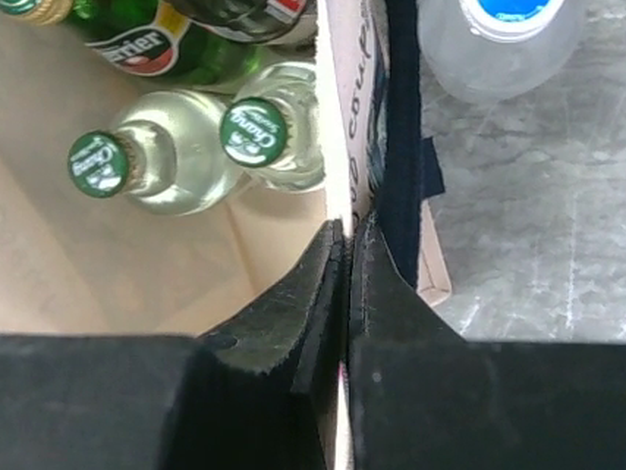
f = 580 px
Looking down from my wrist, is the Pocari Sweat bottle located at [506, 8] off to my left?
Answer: no
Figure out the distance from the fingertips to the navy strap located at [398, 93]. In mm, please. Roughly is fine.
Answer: 102 mm
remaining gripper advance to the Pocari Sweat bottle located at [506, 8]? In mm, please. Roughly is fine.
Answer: 59 mm
